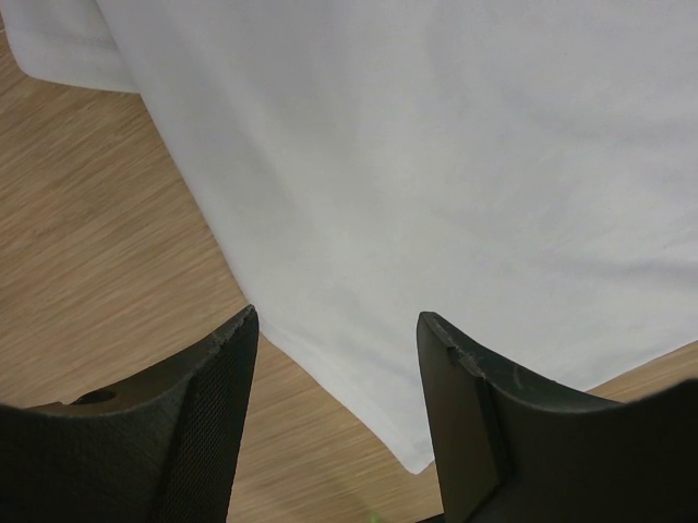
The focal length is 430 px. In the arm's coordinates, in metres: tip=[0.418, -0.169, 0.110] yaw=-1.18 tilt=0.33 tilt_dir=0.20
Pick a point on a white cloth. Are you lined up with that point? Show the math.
White cloth: at (481, 162)
Going straight down, the gripper lands at: (329, 203)
Offset right in the picture ≈ 0.080 m
Offset up in the picture ≈ 0.021 m
Picture right, in the arm's axes = (cos(yaw), sin(yaw)) = (cos(-1.18), sin(-1.18)) = (0.381, -0.925)
Picture up, in the arm's axes = (-sin(yaw), cos(yaw)) = (0.925, 0.381)
Move = offset right × picture right + offset up × picture up = 0.080 × (0.381, -0.925) + 0.021 × (0.925, 0.381) = (0.050, -0.066) m
New position = tip + move = (0.418, -0.169) + (0.050, -0.066) = (0.468, -0.235) m
Length of the move = √(0.050² + (-0.066)²) = 0.083 m
Lined up (within 0.02 m)? 0.083 ≥ 0.02, so no
